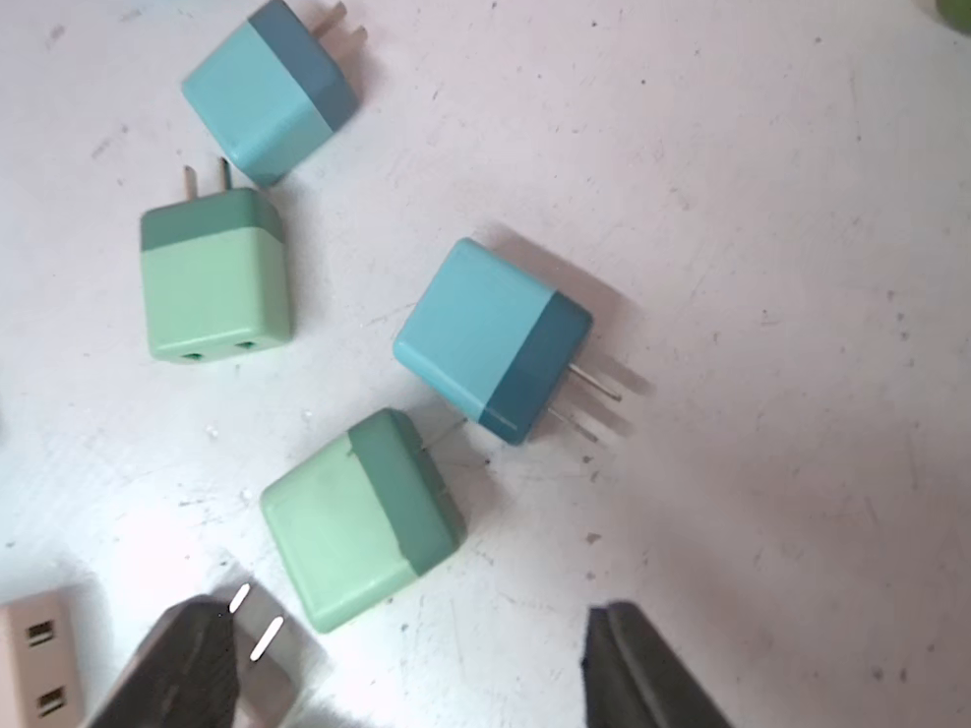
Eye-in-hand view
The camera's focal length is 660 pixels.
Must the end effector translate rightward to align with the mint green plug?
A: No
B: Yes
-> A
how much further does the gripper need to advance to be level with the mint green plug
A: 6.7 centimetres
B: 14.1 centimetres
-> A
